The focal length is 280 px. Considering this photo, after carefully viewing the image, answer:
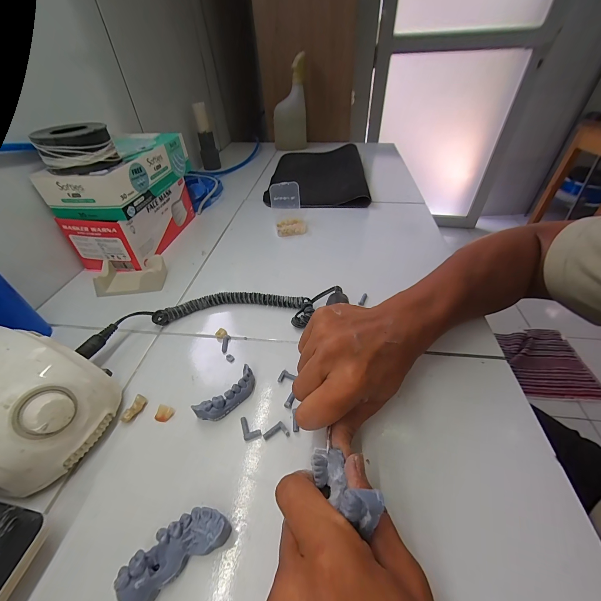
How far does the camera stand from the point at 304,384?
0.234m

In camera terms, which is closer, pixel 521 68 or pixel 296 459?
pixel 296 459

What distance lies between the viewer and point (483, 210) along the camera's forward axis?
1.935 meters

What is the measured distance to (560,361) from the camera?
3.643 feet

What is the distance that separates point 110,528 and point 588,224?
518 mm

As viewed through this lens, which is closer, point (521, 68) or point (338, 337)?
point (338, 337)

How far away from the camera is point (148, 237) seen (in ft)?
1.411

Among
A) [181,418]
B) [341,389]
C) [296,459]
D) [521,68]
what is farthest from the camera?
[521,68]

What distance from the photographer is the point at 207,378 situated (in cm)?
29.6

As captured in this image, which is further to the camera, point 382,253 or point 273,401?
point 382,253

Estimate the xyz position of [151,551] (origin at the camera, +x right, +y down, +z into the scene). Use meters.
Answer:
(-0.101, 0.169, 0.186)

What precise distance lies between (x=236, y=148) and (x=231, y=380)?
880mm

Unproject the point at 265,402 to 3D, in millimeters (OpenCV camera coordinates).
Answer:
(-35, 101, 274)

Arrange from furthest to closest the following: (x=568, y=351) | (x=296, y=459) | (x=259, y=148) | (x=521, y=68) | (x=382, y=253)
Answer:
(x=521, y=68) → (x=568, y=351) → (x=259, y=148) → (x=382, y=253) → (x=296, y=459)

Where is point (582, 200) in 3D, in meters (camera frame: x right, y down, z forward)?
(1.648, -0.587, 1.612)

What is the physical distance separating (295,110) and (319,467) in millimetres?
913

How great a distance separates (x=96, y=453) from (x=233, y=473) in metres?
0.123

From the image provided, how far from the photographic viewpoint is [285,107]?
80.7 cm

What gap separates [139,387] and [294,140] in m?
0.880

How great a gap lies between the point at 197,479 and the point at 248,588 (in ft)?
0.263

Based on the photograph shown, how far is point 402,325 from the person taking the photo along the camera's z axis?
250 millimetres

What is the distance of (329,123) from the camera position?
2.948 ft

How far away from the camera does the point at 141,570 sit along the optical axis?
0.172 metres
